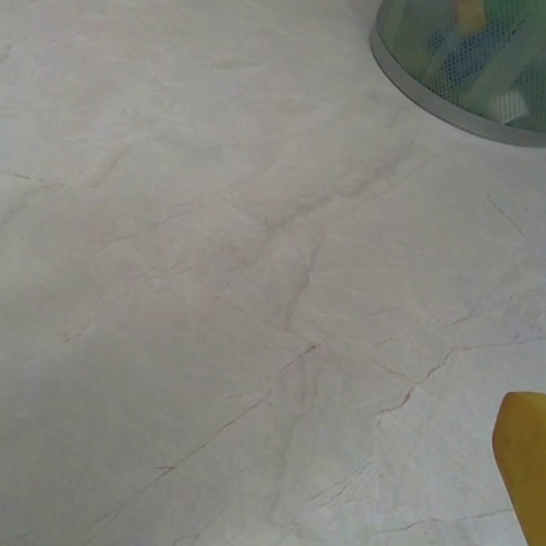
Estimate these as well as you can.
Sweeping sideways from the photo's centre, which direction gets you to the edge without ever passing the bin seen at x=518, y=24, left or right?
left
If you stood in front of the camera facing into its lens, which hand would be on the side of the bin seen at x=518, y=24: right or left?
left
